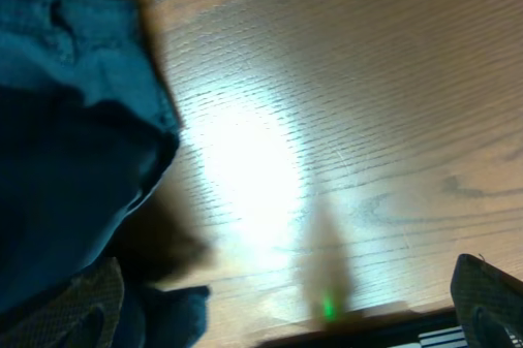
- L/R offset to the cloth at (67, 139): Left 15.7 centimetres
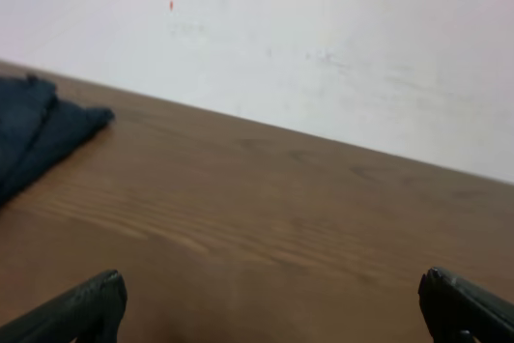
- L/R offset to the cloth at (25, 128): Left 27.8 centimetres
